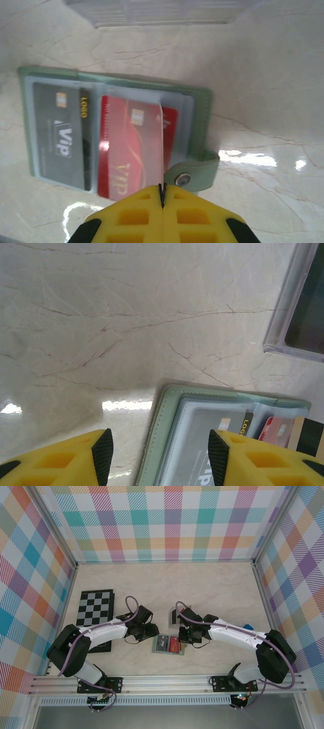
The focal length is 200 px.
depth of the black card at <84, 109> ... 14.9 cm
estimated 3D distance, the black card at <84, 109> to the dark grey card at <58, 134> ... 3.6 cm
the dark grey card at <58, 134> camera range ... 16.2 cm
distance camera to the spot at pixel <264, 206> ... 13.8 cm
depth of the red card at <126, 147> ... 14.1 cm
